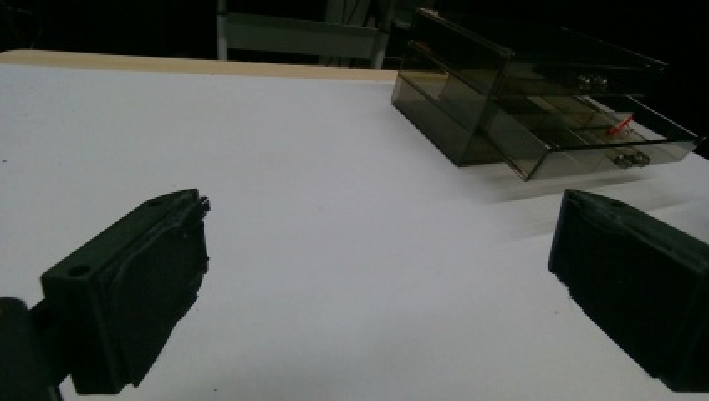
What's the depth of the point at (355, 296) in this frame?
7.9 in.
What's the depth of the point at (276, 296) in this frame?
7.5 in.
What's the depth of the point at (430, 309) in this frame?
8.1 in.
